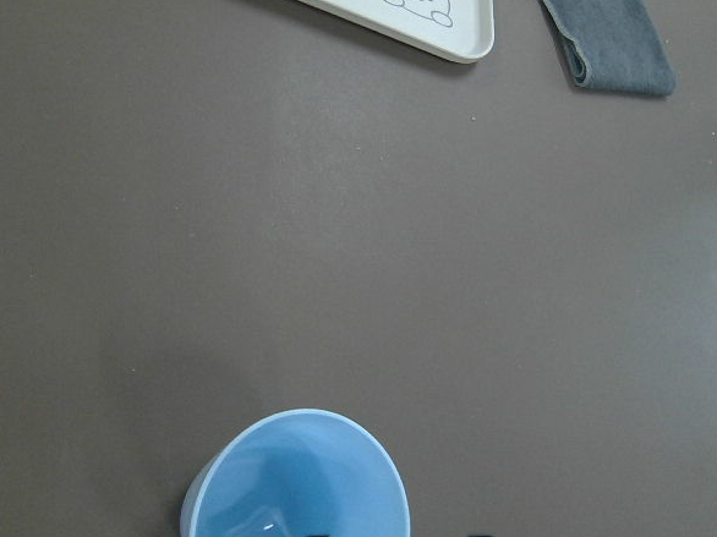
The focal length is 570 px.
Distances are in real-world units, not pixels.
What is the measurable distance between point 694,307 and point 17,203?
454 millimetres

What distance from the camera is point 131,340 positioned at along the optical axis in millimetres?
260

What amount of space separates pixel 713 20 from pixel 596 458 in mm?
517

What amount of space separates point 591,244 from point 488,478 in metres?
0.19

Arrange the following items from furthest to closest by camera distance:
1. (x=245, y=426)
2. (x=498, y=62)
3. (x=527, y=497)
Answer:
(x=498, y=62)
(x=527, y=497)
(x=245, y=426)

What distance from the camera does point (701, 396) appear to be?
0.41 meters

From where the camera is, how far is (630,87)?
1.580 feet

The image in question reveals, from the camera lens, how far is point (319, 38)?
364 mm

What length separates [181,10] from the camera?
0.33 m

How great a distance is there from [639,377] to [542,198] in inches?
5.47

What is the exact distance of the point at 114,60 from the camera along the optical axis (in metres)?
0.30

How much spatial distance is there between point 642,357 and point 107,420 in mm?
341

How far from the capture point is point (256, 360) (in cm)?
28.2

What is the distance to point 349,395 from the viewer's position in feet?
0.97

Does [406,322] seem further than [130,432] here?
Yes

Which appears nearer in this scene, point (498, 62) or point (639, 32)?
point (498, 62)

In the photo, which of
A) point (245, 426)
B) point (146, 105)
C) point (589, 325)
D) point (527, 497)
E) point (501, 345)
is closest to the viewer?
point (245, 426)

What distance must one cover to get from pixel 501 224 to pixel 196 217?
0.652 feet

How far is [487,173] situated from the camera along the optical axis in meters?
0.39

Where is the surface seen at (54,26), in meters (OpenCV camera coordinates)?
(-0.157, -0.125, 0.292)

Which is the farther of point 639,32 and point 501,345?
point 639,32

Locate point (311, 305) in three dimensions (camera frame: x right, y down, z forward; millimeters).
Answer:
(-25, 20, 303)

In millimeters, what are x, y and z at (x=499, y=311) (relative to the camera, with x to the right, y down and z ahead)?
(88, 27, 356)
